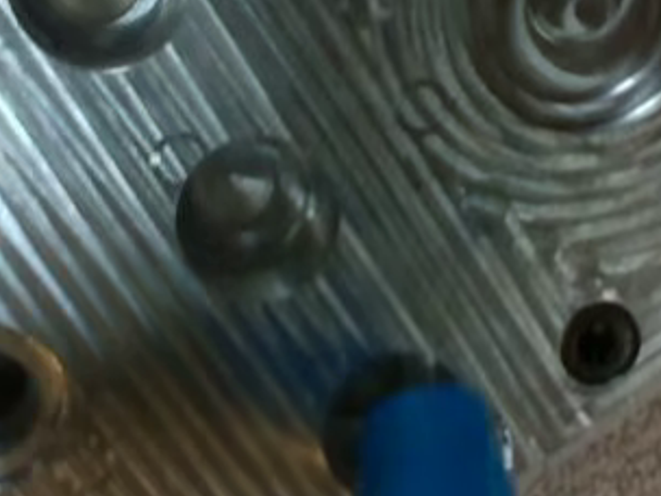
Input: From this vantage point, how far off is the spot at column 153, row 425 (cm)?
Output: Somewhere near 15.1 cm.
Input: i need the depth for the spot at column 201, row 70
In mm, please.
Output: Roughly 142 mm from the viewpoint.
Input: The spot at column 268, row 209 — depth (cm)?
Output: Roughly 14.8 cm from the viewpoint.
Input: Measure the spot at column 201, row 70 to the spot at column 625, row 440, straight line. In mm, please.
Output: roughly 122 mm
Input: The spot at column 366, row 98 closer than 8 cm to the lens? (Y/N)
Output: N.
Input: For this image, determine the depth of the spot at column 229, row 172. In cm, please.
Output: 14.6 cm or so.
